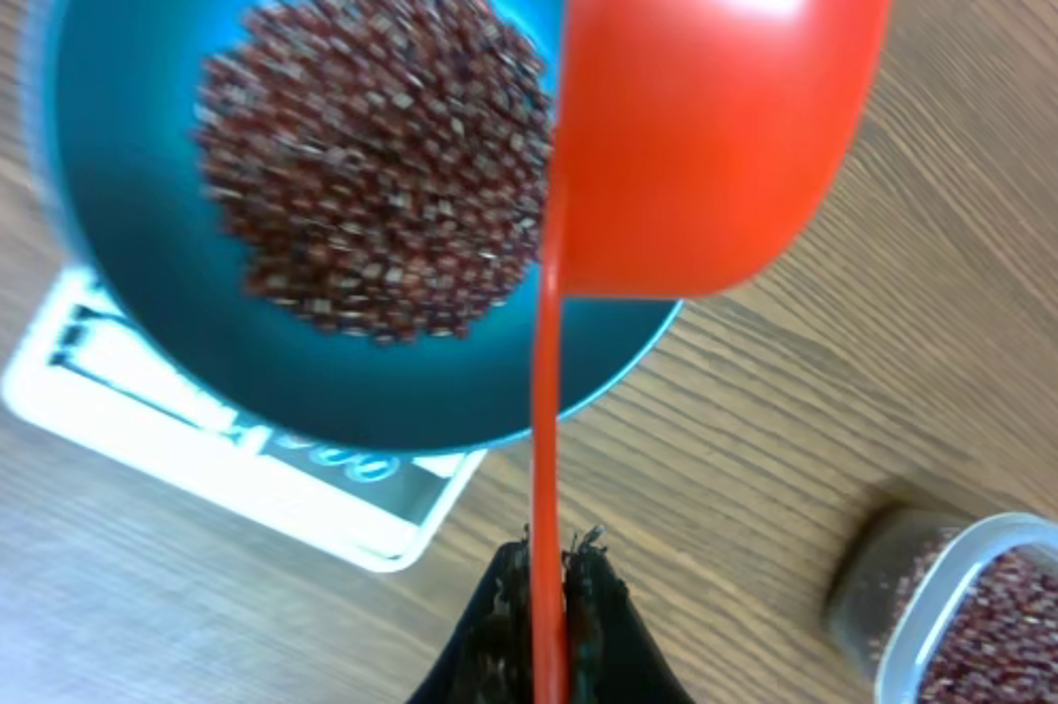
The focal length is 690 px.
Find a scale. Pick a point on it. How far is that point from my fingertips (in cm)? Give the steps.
Where the fingertips would meet: at (564, 582), depth ≈ 9.5 cm
Scale: at (92, 386), depth ≈ 23.0 cm
Forward = object depth − fingertip depth = 23.0 − 9.5 = 13.5 cm
Right of the fingertips ≈ -15.9 cm
Down from the fingertips ≈ -1.6 cm
Distance = √(forward² + right² + down²) = √(13.5² + (-15.9)² + (-1.6)²) = 20.9 cm
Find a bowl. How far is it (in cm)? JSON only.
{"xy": [139, 9], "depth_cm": 17.2}
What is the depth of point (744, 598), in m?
0.330
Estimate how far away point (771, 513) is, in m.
0.328
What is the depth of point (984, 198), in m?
0.341
